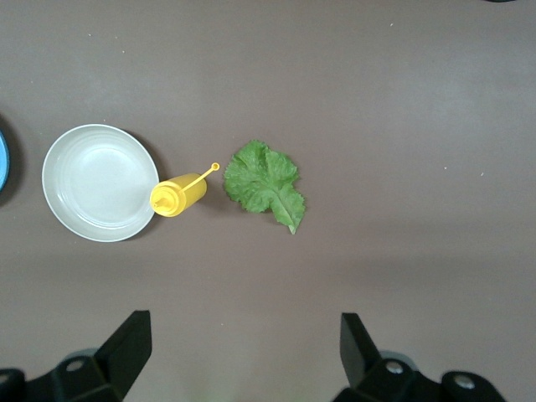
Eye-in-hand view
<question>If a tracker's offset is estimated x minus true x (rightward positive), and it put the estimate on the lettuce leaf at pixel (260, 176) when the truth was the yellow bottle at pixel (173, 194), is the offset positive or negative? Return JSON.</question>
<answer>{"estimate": "positive"}</answer>
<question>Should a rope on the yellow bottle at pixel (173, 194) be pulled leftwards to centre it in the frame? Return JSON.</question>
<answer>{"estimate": "no"}</answer>
